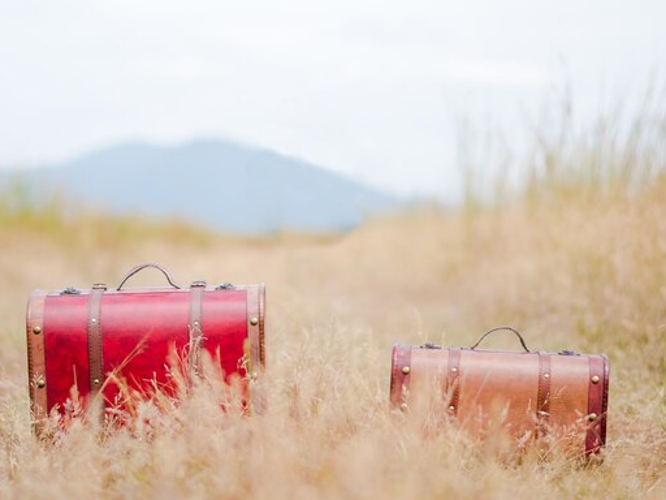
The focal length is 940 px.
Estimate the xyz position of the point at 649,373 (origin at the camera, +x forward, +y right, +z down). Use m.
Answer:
(4.35, 1.46, 0.57)

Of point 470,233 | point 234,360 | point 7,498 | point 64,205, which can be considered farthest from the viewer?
point 64,205

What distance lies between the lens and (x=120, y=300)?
340 cm

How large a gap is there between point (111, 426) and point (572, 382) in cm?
156

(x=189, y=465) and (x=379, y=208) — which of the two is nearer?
(x=189, y=465)

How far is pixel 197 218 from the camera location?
15948 millimetres

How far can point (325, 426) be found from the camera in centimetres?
269

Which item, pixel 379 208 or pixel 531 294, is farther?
pixel 379 208

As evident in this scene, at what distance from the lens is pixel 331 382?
3053mm

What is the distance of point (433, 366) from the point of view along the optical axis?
10.7ft

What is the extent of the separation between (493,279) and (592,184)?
1107 mm

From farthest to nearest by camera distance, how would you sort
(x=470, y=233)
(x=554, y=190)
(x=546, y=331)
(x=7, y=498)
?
(x=470, y=233), (x=554, y=190), (x=546, y=331), (x=7, y=498)

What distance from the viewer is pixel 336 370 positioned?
3.39 meters

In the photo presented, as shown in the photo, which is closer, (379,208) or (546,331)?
(546,331)

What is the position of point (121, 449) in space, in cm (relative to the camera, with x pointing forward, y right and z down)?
(263, -60, 56)

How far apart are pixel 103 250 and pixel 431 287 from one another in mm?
4909

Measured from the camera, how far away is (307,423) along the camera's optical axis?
252cm

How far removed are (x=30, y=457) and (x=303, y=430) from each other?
2.70ft

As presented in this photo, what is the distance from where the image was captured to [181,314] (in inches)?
132

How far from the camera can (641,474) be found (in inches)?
122

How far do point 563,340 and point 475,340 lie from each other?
1.79ft

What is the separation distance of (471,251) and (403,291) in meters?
0.98

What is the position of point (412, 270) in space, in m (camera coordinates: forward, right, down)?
(9.48, 0.81, 0.20)
